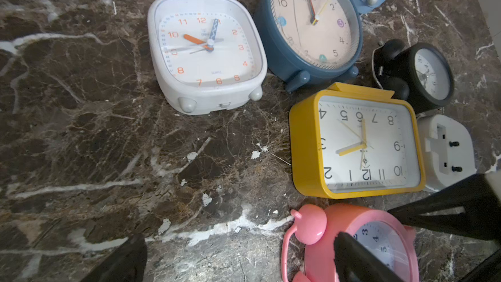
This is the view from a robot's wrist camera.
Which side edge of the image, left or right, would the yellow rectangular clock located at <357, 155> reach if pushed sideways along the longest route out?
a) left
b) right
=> a)
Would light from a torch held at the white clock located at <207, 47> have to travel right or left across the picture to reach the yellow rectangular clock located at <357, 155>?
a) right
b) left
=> a)
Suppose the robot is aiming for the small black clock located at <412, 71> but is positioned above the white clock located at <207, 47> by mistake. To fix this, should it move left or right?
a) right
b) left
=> a)
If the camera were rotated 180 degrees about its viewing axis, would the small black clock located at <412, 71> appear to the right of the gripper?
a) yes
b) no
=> b)
